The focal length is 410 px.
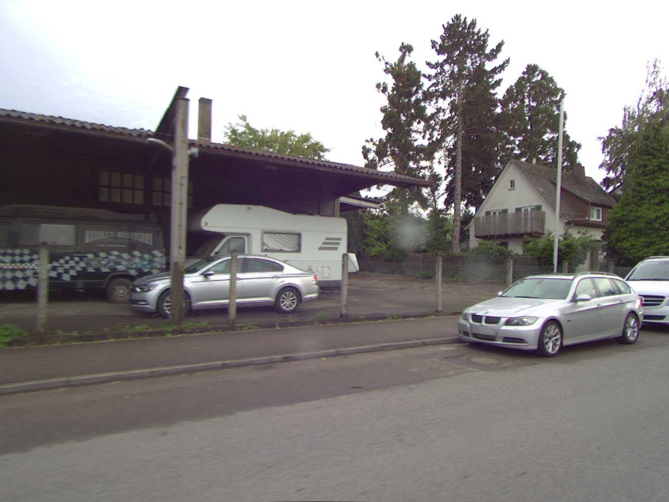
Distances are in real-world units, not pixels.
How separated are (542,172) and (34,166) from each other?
35.3 m

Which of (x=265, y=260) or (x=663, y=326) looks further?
(x=663, y=326)

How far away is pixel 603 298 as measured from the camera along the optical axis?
8.37 meters

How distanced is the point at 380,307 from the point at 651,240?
50.7ft

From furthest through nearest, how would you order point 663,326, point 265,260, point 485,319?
point 663,326
point 265,260
point 485,319

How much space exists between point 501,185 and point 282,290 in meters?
29.6

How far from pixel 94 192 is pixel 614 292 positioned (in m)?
14.2

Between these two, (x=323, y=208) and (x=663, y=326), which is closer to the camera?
(x=663, y=326)

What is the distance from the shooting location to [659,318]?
411 inches

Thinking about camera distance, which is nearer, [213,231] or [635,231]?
[213,231]

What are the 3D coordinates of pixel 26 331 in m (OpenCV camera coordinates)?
(-5.31, 1.33, 6.91)

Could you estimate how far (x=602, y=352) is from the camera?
722cm

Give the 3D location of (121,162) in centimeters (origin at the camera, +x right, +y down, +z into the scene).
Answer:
(-693, -276, 1315)

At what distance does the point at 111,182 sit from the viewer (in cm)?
1305

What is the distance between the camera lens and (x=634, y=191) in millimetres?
19955

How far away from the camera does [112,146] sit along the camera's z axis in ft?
42.8

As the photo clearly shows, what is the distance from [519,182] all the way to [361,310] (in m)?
28.0

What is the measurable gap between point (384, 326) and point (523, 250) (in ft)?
81.5

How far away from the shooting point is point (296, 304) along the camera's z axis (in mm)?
11499

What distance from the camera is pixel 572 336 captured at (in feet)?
25.1

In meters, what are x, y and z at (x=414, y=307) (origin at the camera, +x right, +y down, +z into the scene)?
(2.19, 1.50, 11.45)

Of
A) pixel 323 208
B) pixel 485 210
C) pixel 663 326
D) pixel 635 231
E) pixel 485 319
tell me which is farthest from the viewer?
pixel 485 210

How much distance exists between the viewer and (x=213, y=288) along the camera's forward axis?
31.0ft
